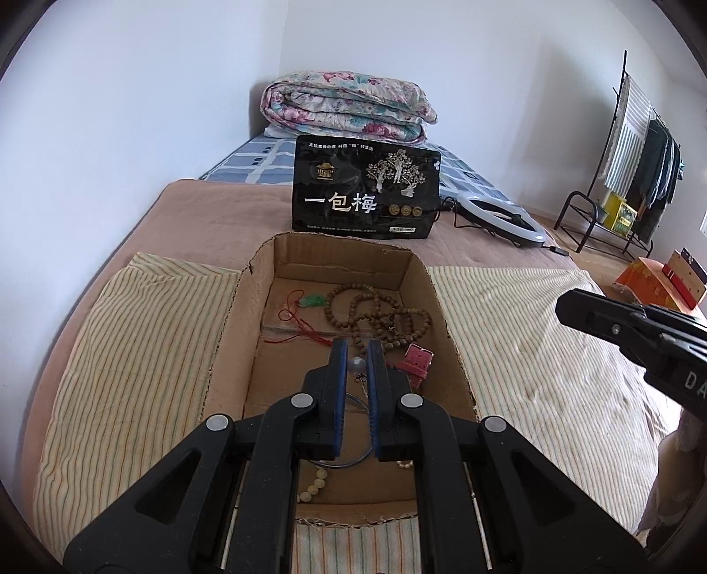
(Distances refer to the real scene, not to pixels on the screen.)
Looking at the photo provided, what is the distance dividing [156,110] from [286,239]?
1.341 ft

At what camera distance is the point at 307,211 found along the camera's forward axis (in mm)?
395

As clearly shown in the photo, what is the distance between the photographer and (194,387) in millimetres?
193

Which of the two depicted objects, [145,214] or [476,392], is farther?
[145,214]

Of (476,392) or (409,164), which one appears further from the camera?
(409,164)

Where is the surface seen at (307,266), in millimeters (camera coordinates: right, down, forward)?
(-54, -14, 312)

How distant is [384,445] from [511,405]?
0.782 feet

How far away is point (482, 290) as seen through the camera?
369 mm

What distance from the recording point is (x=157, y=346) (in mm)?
210

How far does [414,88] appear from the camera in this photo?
3.007 ft

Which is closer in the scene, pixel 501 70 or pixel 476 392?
pixel 476 392

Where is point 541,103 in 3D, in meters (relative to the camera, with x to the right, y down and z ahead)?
(1.309, -1.228, 1.268)

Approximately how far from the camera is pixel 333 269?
1.034 ft

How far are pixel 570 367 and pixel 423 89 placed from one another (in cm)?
160.9

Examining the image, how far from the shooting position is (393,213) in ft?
1.377

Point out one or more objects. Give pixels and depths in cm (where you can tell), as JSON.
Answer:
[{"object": "thin metal bangle", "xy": [353, 462]}, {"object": "folded floral quilt", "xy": [348, 108], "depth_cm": 96.3}, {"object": "black snack bag", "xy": [365, 190], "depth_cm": 40.6}, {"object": "clothes rack", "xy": [636, 163]}, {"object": "white ring light", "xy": [501, 216]}, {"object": "shallow cardboard box", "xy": [446, 326], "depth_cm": 22.1}]

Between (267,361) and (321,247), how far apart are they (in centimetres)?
13.6

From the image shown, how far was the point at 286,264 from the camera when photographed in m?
0.309
